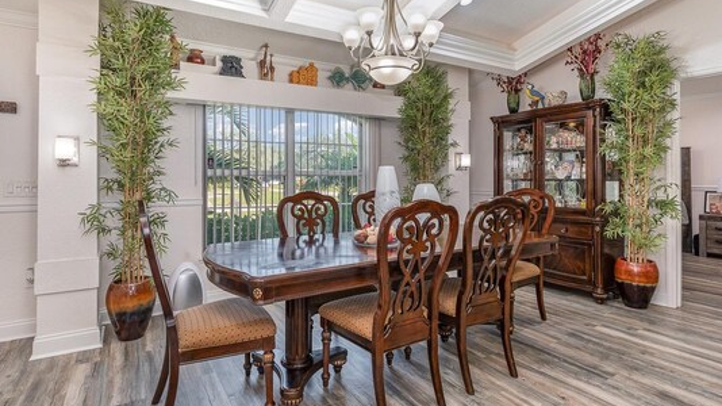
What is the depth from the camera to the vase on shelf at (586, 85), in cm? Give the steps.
Edge pixels: (586, 74), (586, 100)
True size across the line of sight ≈ 27.3 cm
Size in pixels = 100 − 74 = 26 px
Focal length ≈ 410 px
Depth = focal length × true size ÷ size in pixels = 410 × 27.3 ÷ 26 = 430.5 cm
